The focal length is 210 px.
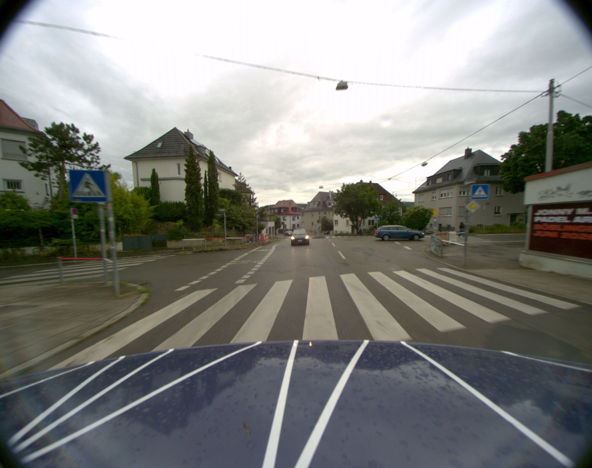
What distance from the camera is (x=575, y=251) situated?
668 centimetres

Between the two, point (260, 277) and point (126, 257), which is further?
point (126, 257)

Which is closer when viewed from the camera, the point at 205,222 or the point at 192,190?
the point at 192,190

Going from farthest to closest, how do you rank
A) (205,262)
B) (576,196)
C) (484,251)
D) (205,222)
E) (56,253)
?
(205,222)
(56,253)
(484,251)
(205,262)
(576,196)

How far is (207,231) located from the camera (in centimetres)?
1880

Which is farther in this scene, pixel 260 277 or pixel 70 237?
pixel 70 237

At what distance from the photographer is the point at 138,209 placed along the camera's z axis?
1560cm

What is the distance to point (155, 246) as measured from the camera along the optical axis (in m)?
17.0

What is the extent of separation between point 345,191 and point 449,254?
28537mm

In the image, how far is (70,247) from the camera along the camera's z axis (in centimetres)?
1357

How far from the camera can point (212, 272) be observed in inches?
352

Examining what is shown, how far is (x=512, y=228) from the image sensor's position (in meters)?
26.4

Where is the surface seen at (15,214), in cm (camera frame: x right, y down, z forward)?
(-1585, -125, 1169)

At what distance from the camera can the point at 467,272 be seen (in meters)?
7.95

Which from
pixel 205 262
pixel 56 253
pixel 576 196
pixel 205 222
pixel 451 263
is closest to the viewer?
pixel 576 196

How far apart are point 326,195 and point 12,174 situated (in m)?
61.0

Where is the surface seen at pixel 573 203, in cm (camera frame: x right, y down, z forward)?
(1065, -124, 800)

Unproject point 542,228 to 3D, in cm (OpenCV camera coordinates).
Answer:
(903, -30, 766)

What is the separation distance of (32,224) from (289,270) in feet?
58.1

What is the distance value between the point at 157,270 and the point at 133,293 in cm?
393

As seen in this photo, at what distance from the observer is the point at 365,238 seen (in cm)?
2205

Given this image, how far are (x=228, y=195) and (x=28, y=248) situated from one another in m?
14.8

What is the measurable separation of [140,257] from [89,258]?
295 centimetres
